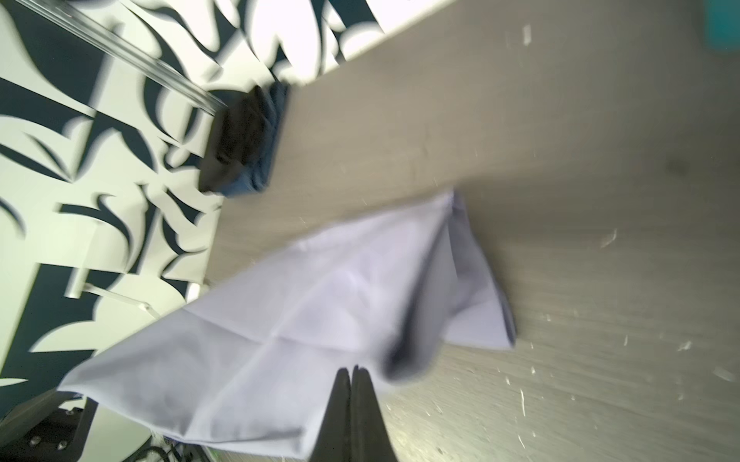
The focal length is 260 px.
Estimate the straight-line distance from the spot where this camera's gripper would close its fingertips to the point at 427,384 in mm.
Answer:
209

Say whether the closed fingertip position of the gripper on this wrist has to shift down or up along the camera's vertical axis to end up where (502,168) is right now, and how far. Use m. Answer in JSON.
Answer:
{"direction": "up", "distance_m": 0.113}

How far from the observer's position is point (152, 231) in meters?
0.66

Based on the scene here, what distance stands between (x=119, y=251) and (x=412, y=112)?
0.72 meters

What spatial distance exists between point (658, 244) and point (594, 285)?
4.6 cm

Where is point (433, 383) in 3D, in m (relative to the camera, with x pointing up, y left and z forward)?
(-0.143, -0.078, 0.263)

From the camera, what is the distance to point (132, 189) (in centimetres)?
63.2

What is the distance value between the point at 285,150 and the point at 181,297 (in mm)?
484

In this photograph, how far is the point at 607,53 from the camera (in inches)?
9.06

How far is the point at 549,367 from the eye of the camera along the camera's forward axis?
0.680 ft

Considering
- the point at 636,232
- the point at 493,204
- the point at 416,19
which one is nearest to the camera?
the point at 636,232

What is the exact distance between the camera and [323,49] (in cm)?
52.8

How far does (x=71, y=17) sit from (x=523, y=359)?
3.116 feet

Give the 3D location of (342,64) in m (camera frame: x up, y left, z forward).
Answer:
(0.314, 0.030, 0.518)

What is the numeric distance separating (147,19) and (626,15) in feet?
2.55

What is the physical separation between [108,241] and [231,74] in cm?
47.0

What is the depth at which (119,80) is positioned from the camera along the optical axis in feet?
2.00

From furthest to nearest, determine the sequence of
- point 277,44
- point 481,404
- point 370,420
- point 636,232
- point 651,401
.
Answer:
point 277,44 → point 481,404 → point 636,232 → point 651,401 → point 370,420

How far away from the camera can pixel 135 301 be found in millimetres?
641

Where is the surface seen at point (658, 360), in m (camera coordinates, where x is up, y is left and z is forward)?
(-0.079, -0.201, 0.172)

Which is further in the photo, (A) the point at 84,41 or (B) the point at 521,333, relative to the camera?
(A) the point at 84,41

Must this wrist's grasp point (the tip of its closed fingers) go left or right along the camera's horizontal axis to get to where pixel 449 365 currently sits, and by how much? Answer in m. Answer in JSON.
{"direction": "right", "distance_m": 0.091}

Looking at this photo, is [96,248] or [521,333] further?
[96,248]

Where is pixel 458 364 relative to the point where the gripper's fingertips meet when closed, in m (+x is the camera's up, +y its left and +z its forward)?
(-0.069, -0.098, 0.157)

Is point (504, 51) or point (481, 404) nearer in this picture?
point (481, 404)

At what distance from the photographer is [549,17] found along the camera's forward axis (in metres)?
0.27

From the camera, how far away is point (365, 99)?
0.44m
